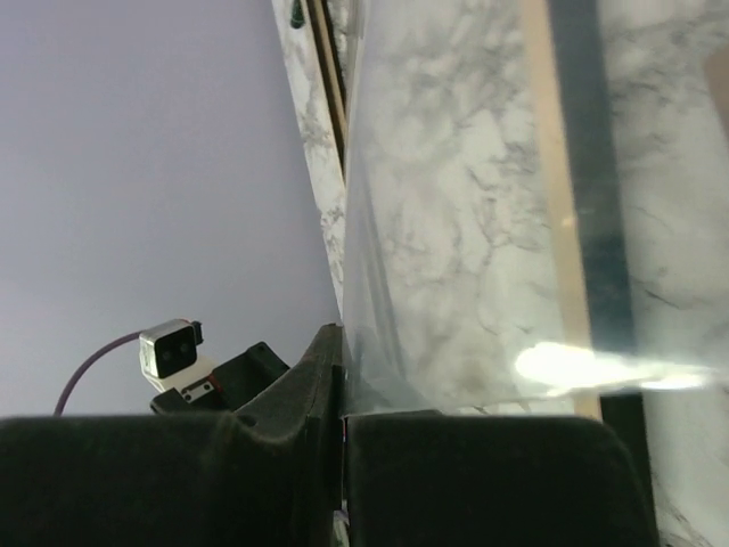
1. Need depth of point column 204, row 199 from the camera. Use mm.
755mm
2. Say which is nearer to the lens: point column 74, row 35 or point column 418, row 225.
point column 418, row 225
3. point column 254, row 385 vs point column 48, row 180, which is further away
point column 48, row 180
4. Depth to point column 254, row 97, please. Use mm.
757mm
